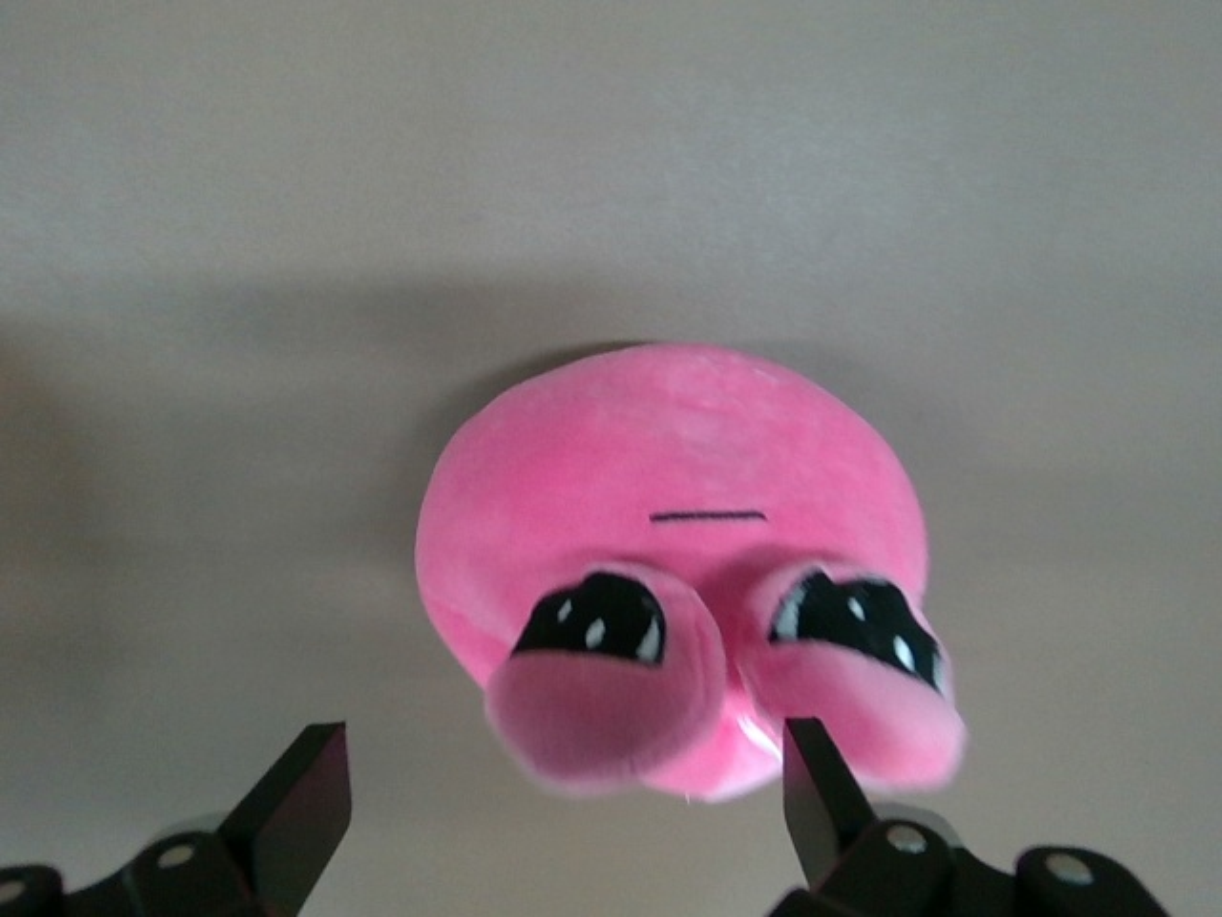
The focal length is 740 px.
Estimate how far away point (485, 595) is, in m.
0.238
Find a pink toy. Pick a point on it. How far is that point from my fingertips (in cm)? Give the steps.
Where the fingertips would meet: pixel (567, 730), depth ≈ 16.4 cm
Pink toy: pixel (673, 543), depth ≈ 21.9 cm
Ahead = object depth - fingertip depth = 21.9 - 16.4 = 5.5 cm
Right of the fingertips ≈ 2.8 cm
Down from the fingertips ≈ -3.6 cm
Straight-line distance = √(ahead² + right² + down²) = √(5.5² + 2.8² + (-3.6)²) = 7.1 cm
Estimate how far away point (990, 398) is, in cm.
32.5
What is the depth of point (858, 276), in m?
0.311
